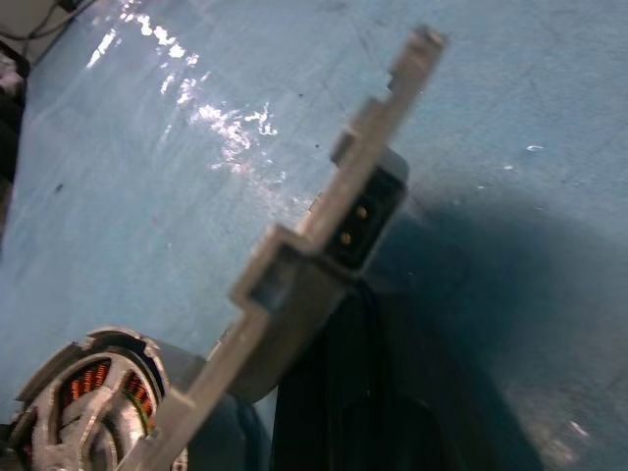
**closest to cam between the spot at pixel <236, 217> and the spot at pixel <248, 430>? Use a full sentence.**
When the spot at pixel <236, 217> and the spot at pixel <248, 430> are compared by distance to the camera, the closer is the spot at pixel <248, 430>.

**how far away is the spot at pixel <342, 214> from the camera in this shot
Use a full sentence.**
From the viewpoint of this photo, the spot at pixel <342, 214> is 6.4 centimetres away.

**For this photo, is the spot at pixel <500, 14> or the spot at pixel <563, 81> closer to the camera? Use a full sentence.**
Of the spot at pixel <500, 14> and the spot at pixel <563, 81>, nearest the camera position is the spot at pixel <563, 81>.

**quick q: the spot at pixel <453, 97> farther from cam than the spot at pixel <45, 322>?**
No.

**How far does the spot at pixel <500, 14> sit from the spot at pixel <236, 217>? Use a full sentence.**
The straight-line distance between the spot at pixel <236, 217> and the spot at pixel <500, 14> is 12.5 centimetres.

